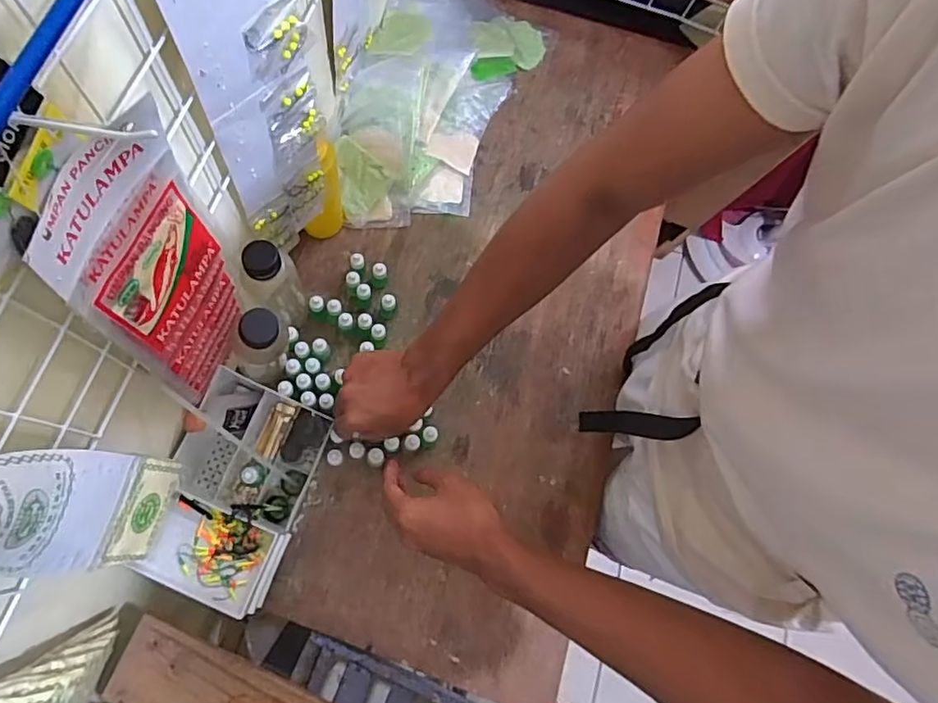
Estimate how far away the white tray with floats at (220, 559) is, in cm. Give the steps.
Edges: (156, 535), (271, 583)
Real size ≈ 13.1 cm
Size in pixels = √((271 − 156)² + (583 − 535)²) = 125 px
Focal length ≈ 580 px
Distance from the camera = focal length × real size ÷ size in pixels = 580 × 13.1 ÷ 125 = 60.8 cm
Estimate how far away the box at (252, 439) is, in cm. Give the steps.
Edges: (185, 420), (311, 475)
Real size ≈ 16.2 cm
Size in pixels = √((311 − 185)² + (475 − 420)²) = 137 px
Distance from the camera = focal length × real size ÷ size in pixels = 580 × 16.2 ÷ 137 = 68.6 cm
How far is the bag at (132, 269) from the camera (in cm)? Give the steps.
Edges: (68, 132), (196, 407)
Real size ≈ 24.4 cm
Size in pixels = √((196 − 68)² + (407 − 132)²) = 303 px
Distance from the camera = focal length × real size ÷ size in pixels = 580 × 24.4 ÷ 303 = 46.7 cm
